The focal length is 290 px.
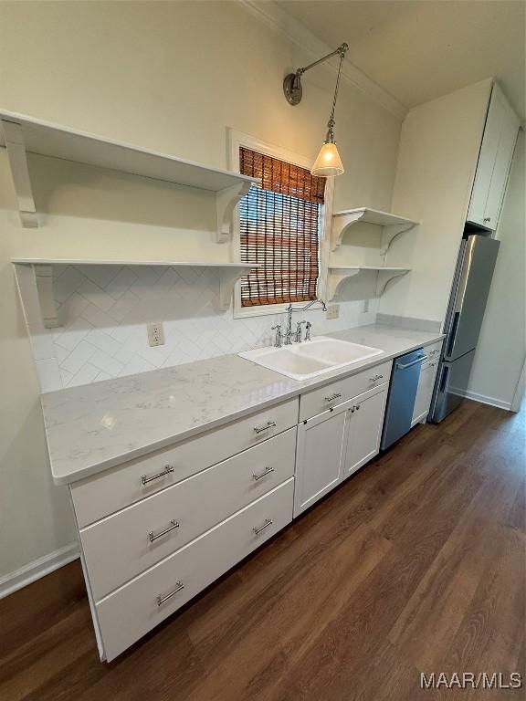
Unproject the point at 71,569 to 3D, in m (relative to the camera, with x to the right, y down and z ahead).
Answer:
(-0.95, 1.08, 1.42)

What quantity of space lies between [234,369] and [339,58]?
2.03m

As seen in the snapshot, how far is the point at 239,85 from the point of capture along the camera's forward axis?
147 centimetres

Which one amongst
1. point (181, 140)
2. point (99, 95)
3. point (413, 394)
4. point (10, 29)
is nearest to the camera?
point (10, 29)

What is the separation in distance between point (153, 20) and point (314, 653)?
263cm

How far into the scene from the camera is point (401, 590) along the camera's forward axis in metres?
1.36

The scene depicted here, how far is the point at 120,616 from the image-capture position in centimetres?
97

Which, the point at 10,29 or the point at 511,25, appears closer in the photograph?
the point at 10,29

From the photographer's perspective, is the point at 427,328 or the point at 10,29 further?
the point at 427,328

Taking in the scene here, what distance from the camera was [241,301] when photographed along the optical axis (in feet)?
5.66

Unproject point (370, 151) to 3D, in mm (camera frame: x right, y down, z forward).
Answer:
(848, -1578, 2273)

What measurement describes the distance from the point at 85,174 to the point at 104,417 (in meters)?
0.95

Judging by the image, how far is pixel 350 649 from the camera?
3.74 feet

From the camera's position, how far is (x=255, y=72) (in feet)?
4.97

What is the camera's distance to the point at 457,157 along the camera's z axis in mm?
2213

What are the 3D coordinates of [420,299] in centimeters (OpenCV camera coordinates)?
(141, -45, 256)

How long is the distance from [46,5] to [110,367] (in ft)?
4.27

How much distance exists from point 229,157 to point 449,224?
1868 mm

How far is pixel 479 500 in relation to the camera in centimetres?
189

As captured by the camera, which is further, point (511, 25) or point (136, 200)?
point (511, 25)

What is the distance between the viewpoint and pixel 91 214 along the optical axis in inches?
46.6

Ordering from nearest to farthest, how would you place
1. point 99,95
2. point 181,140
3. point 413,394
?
point 99,95
point 181,140
point 413,394

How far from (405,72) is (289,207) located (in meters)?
1.26
